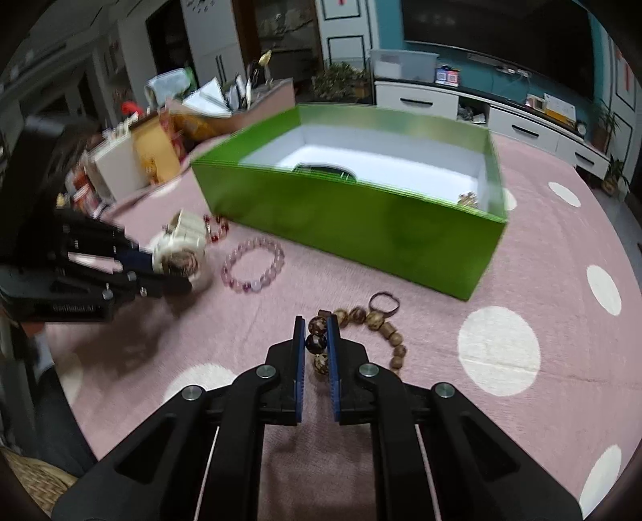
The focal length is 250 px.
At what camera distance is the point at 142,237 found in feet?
0.877

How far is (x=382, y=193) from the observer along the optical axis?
133mm

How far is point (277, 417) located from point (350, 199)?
124mm

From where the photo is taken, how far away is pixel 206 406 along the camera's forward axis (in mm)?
61

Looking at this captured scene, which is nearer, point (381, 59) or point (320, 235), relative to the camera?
point (320, 235)

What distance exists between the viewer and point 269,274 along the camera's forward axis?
194 mm

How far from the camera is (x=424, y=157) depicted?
0.282 metres

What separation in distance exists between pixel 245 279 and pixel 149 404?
0.425 feet

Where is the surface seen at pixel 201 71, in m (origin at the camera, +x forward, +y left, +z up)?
(2.067, 1.395, 2.261)

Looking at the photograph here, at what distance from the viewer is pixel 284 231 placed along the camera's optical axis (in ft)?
0.693

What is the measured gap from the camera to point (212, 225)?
0.836 ft

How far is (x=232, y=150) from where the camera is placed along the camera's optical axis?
258 millimetres

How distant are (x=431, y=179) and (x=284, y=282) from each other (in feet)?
0.696

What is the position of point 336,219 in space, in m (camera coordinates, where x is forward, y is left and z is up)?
(0.169, -0.013, 0.028)

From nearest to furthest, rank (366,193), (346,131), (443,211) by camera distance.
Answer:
(443,211)
(366,193)
(346,131)

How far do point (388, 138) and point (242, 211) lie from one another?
0.213 m

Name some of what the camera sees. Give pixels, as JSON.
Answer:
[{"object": "small thin ring", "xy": [384, 301]}, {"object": "brown wooden bead bracelet", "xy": [379, 321]}]

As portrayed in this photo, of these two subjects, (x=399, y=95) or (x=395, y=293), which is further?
(x=399, y=95)
